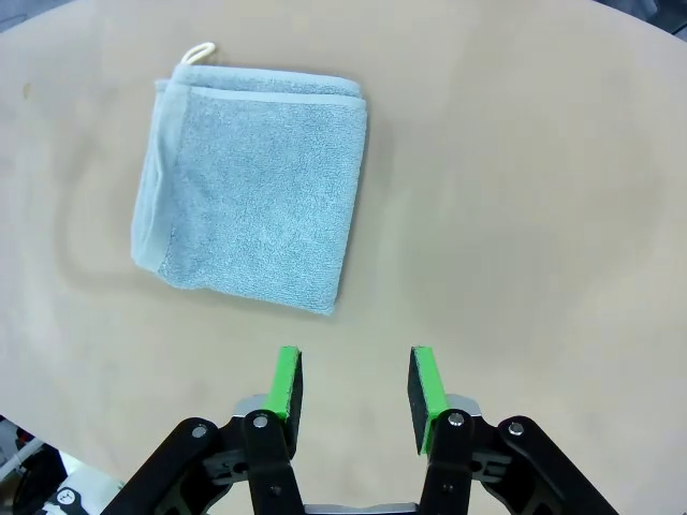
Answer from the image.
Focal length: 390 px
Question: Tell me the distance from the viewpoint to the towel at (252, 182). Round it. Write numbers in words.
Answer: Thirty centimetres

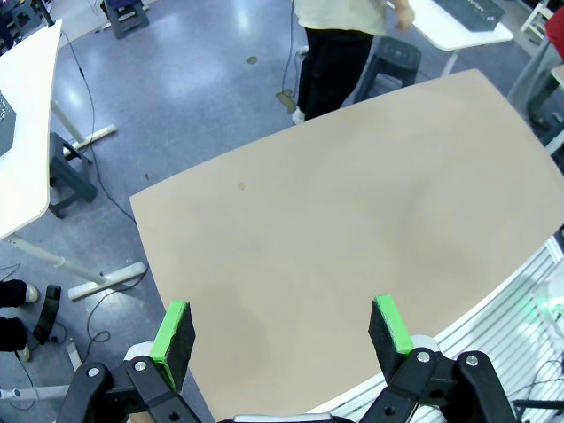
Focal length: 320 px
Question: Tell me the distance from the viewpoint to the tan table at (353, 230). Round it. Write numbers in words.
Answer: Sixty-nine centimetres

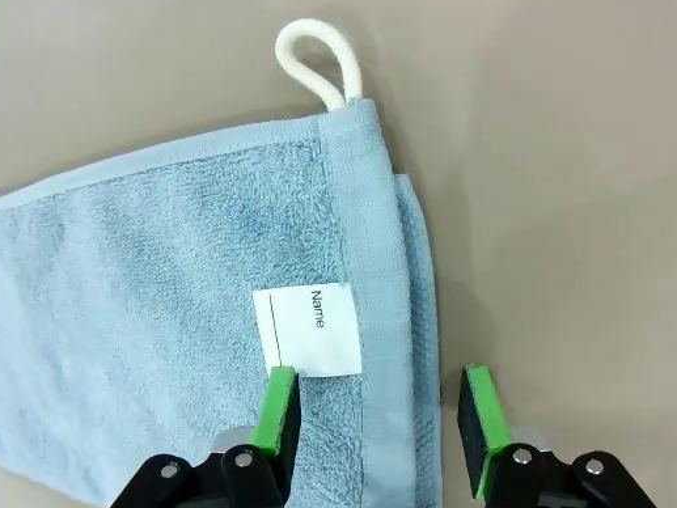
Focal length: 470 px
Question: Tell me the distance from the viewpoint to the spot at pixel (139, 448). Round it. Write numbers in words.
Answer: Twenty-one centimetres

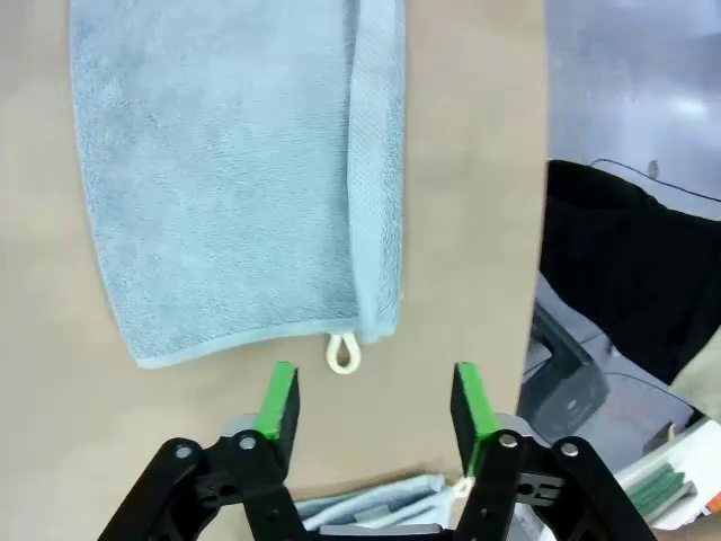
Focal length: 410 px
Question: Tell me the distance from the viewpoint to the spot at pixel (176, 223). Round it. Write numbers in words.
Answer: Twenty centimetres

